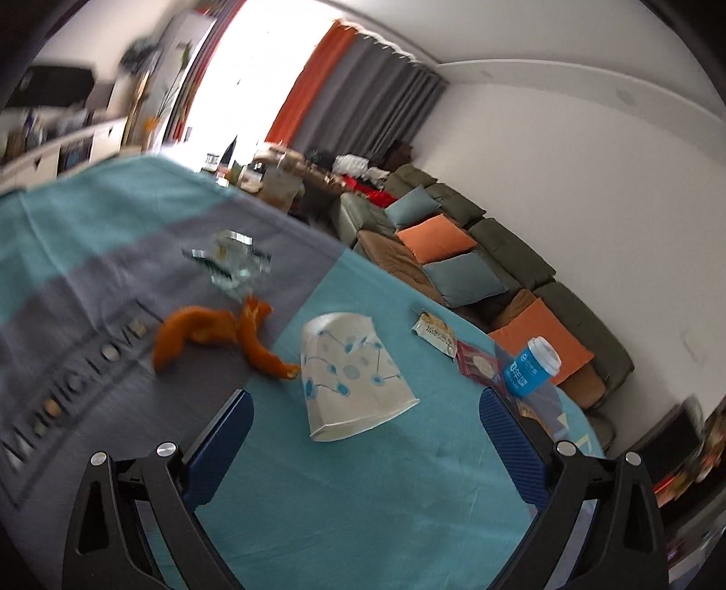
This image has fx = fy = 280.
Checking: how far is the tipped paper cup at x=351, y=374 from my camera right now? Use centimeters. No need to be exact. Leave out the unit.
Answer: 16
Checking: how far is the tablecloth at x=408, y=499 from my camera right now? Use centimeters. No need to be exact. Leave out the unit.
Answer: 14
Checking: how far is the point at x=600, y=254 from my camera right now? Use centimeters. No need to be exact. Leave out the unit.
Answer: 116
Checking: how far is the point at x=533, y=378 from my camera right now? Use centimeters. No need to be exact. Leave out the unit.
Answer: 30
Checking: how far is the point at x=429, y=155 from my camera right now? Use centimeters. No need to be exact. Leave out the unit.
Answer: 282
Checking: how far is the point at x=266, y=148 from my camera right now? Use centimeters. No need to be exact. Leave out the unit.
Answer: 220
